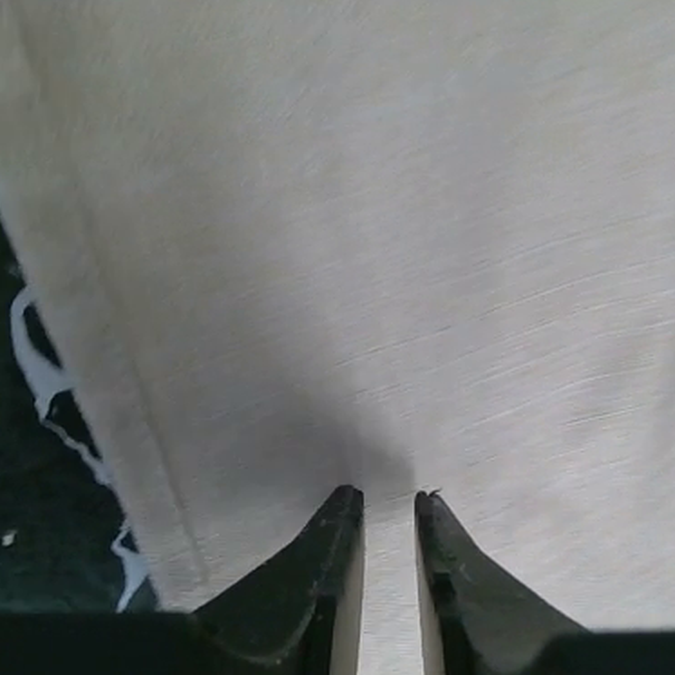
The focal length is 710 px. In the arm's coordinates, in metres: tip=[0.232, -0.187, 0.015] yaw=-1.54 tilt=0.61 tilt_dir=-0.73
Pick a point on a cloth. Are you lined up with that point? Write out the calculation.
Cloth: pixel (599, 257)
Going straight down, the gripper lands at: (376, 488)
Offset right in the picture: about 0.053 m
Offset up in the picture: about 0.047 m
Picture right, in the arm's axes = (cos(yaw), sin(yaw)) = (cos(-1.54), sin(-1.54)) = (0.031, -1.000)
Picture up, in the arm's axes = (-sin(yaw), cos(yaw)) = (1.000, 0.031)
Move = offset right * picture right + offset up * picture up = 0.053 * (0.031, -1.000) + 0.047 * (1.000, 0.031) = (0.049, -0.052) m
New position = tip + move = (0.232, -0.187) + (0.049, -0.052) = (0.281, -0.239) m
Distance to move = sqrt(0.049^2 + (-0.052)^2) = 0.071 m
Lined up (within 0.02 m)? 0.071 >= 0.02, so no
